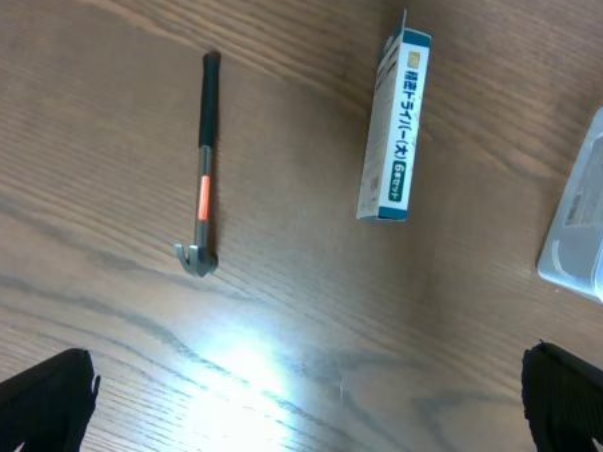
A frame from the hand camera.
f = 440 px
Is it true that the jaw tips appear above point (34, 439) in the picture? yes
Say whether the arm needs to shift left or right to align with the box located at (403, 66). right
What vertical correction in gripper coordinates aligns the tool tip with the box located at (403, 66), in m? 0.031 up
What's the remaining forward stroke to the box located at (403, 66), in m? 0.243
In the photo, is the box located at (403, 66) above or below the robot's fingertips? above
